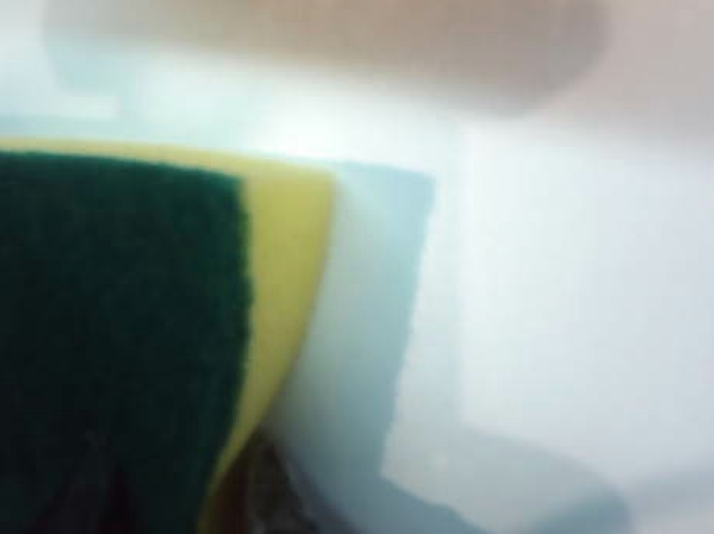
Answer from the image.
left-right and up-down from the gripper's centerline to the sponge located at <47, 327> = left 0.8in, up 0.4in
distance from camera to the sponge located at <47, 327> = 3.9in
